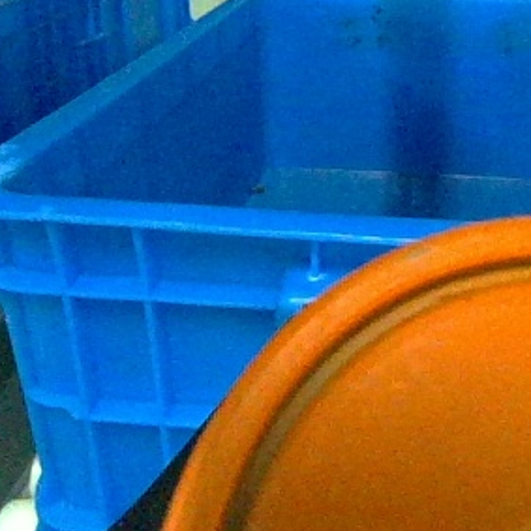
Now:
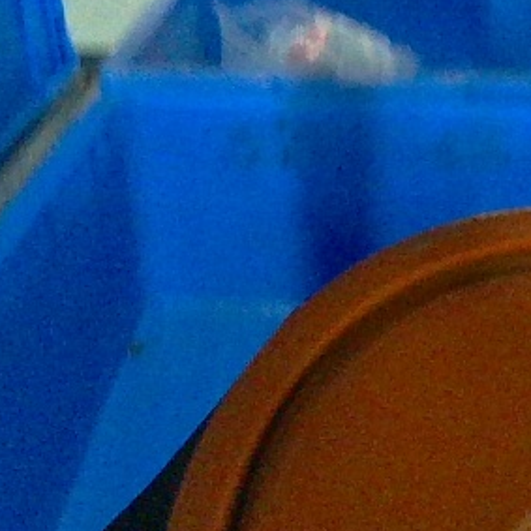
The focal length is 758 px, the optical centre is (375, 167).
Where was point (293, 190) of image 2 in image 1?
[385, 68]
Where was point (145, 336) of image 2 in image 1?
[267, 185]
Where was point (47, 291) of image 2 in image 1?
[214, 88]
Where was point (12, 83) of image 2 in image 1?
[152, 41]
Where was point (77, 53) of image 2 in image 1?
hidden
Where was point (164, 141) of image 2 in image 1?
[288, 27]
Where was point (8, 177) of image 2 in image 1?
hidden
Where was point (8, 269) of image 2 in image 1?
[197, 48]
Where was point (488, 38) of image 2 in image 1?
out of view
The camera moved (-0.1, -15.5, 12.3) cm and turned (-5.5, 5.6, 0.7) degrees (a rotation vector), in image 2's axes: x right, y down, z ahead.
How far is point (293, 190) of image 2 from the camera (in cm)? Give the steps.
Match in image 1: (385, 68)
Lens distortion: small
With the camera's turn undone = (385, 68) rotated by (5.5, -5.6, -0.7) degrees = (309, -7)
Shift in y = -7 − 190 = -197 px
Pixels from centre = -7 − 167 = -174 px
Depth = (focal length × move down − pixels from centre × move ahead) / shift = (758 × (-15.5) − (-174) × 12.3) / (-197) = (-11749 − (-2140.2)) / (-197) = -9608.8 / (-197) = 48.8 cm
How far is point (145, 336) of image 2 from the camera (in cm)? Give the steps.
Match in image 1: (267, 185)
Lens distortion: small
With the camera's turn undone = (267, 185) rotated by (5.5, -5.6, -0.7) degrees = (189, 114)
Shift in y = 114 − 336 = -222 px
Pixels from centre = 114 − 167 = -53 px
Depth = (focal length × move down − pixels from centre × move ahead) / shift = (758 × (-15.5) − (-53) × 12.3) / (-222) = (-11749 − (-651.9)) / (-222) = -11097.1 / (-222) = 50.0 cm
